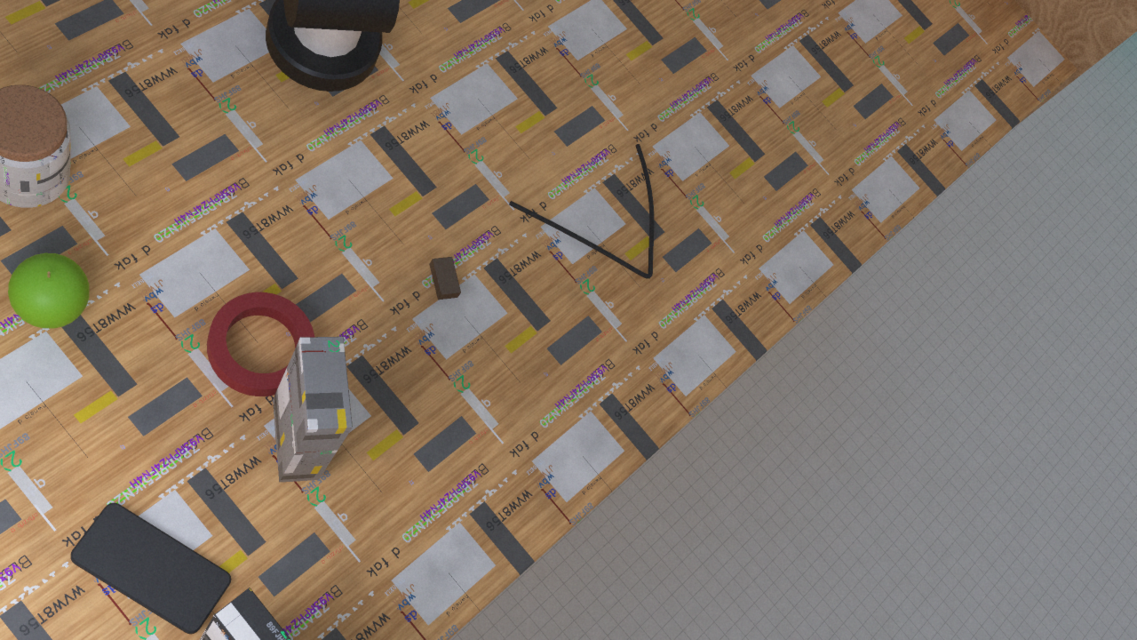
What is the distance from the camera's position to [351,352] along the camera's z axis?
1.408m

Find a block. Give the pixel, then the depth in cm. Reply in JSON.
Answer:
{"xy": [445, 278], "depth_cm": 146.4}

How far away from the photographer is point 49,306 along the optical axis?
125.2 cm

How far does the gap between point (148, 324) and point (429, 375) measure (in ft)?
1.004

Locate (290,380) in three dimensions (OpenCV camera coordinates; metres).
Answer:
(-0.273, 0.059, 1.248)

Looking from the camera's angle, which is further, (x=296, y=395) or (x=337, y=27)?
(x=337, y=27)

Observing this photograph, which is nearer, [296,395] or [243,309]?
[296,395]

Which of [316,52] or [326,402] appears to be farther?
[316,52]

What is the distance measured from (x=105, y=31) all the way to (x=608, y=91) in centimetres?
62.3

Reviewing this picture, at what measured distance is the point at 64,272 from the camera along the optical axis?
1.262 metres

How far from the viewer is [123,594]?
48.46 inches

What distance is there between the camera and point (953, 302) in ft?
8.969

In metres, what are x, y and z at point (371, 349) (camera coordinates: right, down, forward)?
(-0.220, 0.033, 1.418)

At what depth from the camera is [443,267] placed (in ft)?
4.818

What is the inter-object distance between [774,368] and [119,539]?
1.527 m

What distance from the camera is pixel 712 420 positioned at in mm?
2415

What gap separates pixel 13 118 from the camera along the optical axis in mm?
1257

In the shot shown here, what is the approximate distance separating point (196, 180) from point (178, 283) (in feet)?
0.420
